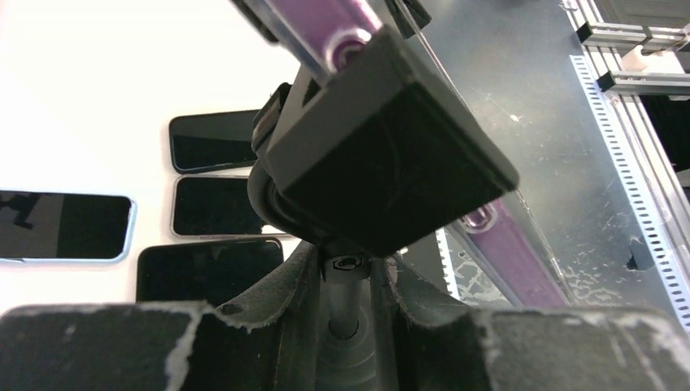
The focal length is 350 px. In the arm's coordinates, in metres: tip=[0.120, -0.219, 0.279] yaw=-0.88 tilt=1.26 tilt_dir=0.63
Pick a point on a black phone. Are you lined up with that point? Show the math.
Black phone: pixel (58, 226)
Where the gripper would land, going straight down: (345, 240)
Gap right in the picture ≈ -0.259 m
Gap up in the picture ≈ 0.067 m
Picture right, in the arm's axes = (cos(yaw), sin(yaw)) = (cos(-0.88), sin(-0.88)) = (0.637, -0.771)
Picture up, in the arm's axes = (-sin(yaw), cos(yaw)) = (0.771, 0.637)
Move = gap right × picture right + gap up × picture up = -0.259 × (0.637, -0.771) + 0.067 × (0.771, 0.637) = (-0.113, 0.242) m
Target = tip + move = (0.120, -0.219) + (-0.113, 0.242) = (0.007, 0.023) m
Length of the move = √((-0.113)² + 0.242²) = 0.267 m
Lined up (within 0.02 m)? 0.267 ≥ 0.02, so no
